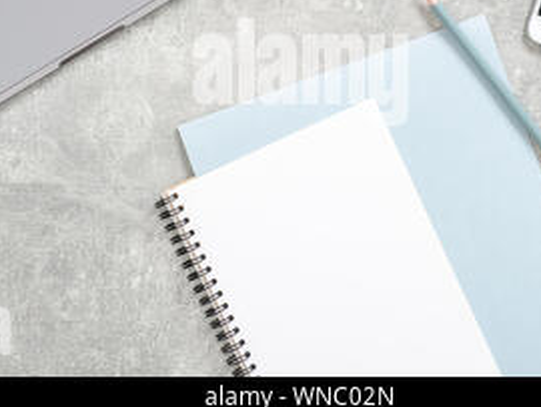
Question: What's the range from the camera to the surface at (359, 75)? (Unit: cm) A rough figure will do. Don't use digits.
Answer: seventy-one centimetres

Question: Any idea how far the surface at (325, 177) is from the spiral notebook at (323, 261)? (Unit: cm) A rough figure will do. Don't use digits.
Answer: five centimetres

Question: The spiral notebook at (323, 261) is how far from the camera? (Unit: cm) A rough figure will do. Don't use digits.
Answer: seventy centimetres

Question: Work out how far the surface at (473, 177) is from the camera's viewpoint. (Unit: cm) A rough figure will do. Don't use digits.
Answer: seventy centimetres

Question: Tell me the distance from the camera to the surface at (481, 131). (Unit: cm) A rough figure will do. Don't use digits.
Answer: seventy centimetres

